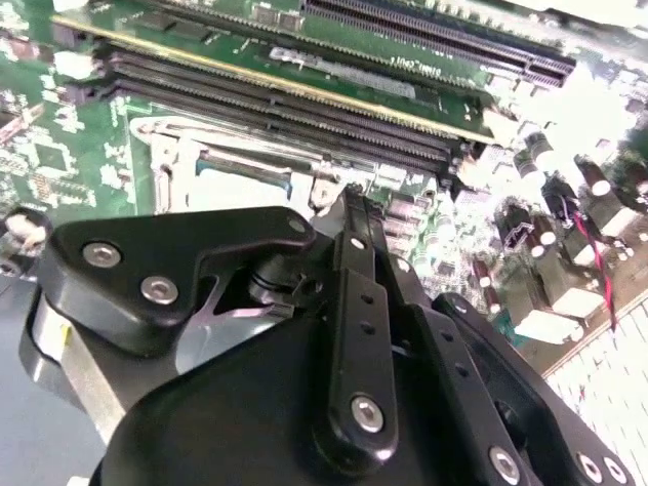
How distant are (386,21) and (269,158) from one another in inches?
2.77

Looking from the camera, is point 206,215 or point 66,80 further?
point 66,80

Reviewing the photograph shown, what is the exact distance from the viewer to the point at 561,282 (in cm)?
17.6

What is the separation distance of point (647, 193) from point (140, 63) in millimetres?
196

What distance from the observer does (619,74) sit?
13.6cm

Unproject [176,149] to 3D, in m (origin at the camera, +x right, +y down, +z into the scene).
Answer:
(-0.062, -0.039, 0.170)

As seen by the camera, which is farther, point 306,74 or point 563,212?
point 563,212

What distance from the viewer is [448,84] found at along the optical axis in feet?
0.47

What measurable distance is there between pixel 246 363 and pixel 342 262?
0.140ft

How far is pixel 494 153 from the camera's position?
0.14 metres

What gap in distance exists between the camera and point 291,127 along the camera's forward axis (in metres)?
0.16

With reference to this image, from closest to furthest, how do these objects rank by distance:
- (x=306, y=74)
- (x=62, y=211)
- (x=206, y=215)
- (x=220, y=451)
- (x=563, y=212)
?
(x=220, y=451) → (x=206, y=215) → (x=306, y=74) → (x=563, y=212) → (x=62, y=211)

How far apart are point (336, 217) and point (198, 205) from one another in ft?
0.26

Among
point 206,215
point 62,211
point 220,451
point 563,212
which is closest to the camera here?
point 220,451

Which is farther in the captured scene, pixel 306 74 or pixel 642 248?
pixel 642 248

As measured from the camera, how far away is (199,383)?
0.06 metres

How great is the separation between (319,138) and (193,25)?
5.9cm

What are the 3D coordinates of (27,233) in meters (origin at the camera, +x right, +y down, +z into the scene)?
(-0.161, -0.005, 0.217)

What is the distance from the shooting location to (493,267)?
200 mm

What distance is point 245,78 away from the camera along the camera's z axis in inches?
5.94

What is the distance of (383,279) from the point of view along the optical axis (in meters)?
0.12

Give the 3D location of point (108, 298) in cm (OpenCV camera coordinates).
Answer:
(-3.5, 0.9, 6.5)

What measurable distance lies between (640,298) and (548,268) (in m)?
0.04
